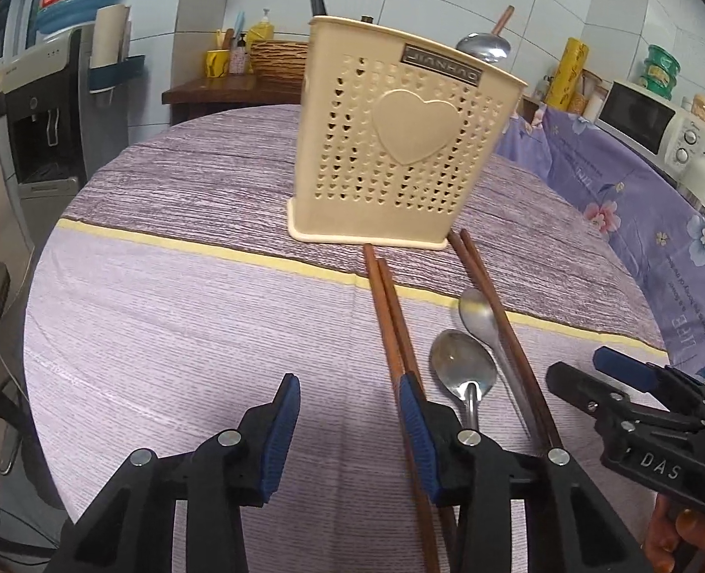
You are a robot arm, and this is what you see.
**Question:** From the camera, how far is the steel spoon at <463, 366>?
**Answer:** Estimated at 15.6 centimeters.

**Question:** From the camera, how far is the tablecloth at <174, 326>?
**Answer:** Estimated at 14.7 centimeters.

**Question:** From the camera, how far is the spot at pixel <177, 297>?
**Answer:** Estimated at 16.2 centimeters.

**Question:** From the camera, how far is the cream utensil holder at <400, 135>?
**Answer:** Estimated at 17.1 centimeters.

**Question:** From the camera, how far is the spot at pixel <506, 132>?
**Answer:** Estimated at 72.2 centimeters.

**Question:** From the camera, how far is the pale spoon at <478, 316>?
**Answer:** Estimated at 19.3 centimeters.

